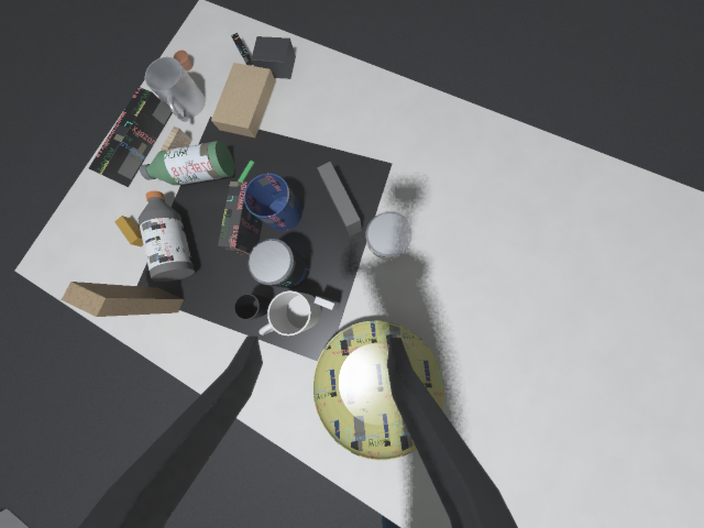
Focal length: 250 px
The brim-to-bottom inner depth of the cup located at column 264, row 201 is 3.5 in.
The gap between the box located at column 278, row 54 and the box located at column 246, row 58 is 0.8 in.
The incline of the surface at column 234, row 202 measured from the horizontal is 0°.
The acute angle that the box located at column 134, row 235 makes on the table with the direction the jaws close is 48°.
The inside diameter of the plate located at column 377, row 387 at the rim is 8.7 in.
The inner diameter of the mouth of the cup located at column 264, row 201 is 3.0 in.
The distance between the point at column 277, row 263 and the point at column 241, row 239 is 4.3 in.
